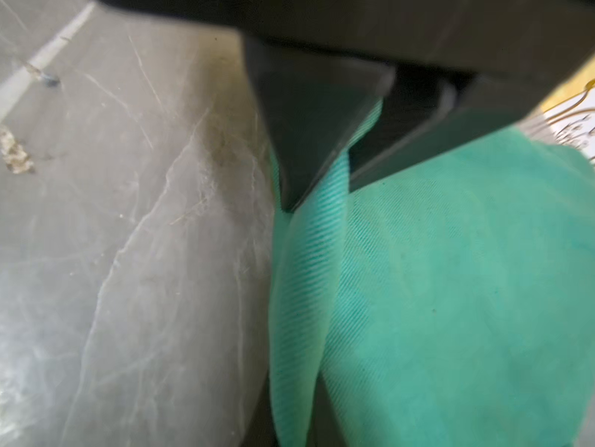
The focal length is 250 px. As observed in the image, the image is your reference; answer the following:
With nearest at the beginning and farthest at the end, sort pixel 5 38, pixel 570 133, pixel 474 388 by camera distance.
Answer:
1. pixel 5 38
2. pixel 474 388
3. pixel 570 133

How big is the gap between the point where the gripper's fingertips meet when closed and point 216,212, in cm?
6.3

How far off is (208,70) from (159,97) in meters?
0.03

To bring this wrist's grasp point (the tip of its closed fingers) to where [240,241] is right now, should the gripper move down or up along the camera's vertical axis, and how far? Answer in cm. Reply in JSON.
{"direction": "up", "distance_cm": 4.4}

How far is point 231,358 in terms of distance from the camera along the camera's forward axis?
0.09m

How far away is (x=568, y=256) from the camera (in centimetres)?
20.4

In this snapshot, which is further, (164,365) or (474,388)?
(474,388)

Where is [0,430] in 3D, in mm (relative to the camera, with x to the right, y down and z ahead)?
(-74, 48, 58)

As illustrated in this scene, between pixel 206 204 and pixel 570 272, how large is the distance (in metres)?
0.27

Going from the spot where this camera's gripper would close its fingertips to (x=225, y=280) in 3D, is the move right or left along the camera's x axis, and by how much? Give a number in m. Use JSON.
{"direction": "left", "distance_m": 0.024}

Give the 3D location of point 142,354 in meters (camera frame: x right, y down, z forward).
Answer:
(-0.049, 0.039, 0.077)

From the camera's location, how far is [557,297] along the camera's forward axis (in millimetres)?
184

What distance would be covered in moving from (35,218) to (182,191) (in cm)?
4.3

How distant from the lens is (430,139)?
0.207 feet

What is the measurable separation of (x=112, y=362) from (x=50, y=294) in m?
0.03

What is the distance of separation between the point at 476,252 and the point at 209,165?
6.10 inches

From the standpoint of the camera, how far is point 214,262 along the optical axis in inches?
3.77

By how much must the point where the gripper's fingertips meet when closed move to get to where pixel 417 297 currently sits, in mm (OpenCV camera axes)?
(61, -18, 27)

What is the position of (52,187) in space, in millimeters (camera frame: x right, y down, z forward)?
(-77, -10, 75)

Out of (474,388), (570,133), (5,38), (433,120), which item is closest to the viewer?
(433,120)

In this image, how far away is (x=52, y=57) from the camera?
0.275ft

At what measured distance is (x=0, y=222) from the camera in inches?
2.64

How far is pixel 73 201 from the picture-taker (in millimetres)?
77

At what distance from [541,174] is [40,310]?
0.32 m

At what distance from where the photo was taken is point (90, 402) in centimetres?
6.8

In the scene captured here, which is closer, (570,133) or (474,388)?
(474,388)
